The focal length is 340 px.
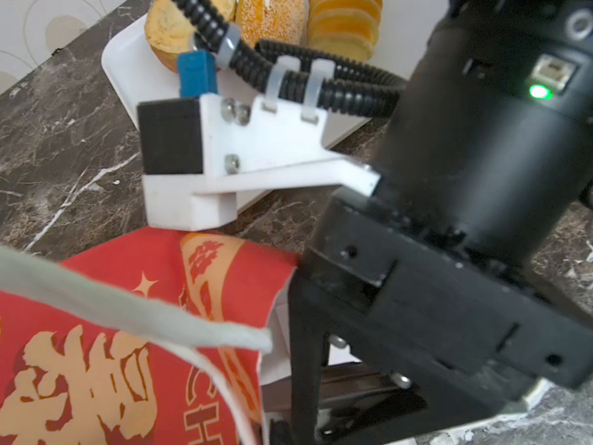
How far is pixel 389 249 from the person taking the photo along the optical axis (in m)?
0.08

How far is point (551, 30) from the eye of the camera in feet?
0.28

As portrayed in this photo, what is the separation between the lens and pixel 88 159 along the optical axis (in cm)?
33.5

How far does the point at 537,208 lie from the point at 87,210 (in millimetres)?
343

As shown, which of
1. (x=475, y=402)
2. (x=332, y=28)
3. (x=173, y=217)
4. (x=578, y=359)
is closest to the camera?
(x=578, y=359)

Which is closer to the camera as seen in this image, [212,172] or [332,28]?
[212,172]

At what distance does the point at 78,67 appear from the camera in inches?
15.39

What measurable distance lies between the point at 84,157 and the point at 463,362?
14.77 inches

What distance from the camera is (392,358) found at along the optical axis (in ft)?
0.32

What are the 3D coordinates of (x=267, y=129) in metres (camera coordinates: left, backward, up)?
(0.010, -0.112, 0.028)

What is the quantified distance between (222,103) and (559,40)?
0.09 metres

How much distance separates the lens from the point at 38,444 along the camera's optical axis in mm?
142

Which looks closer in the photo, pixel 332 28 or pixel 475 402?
pixel 475 402

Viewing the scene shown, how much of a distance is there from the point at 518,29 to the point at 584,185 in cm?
4.2

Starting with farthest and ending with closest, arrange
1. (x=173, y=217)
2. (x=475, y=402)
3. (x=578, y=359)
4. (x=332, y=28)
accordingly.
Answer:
(x=332, y=28) → (x=173, y=217) → (x=475, y=402) → (x=578, y=359)

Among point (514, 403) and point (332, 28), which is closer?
point (514, 403)

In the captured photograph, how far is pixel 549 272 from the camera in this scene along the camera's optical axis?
0.24m

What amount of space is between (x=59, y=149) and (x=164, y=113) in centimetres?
31.6

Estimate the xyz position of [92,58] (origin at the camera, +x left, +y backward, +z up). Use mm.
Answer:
(244, -393, 181)

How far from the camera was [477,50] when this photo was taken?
94mm

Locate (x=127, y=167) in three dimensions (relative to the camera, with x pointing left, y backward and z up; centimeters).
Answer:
(16.8, -32.3, 5.0)

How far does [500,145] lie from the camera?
3.55 inches
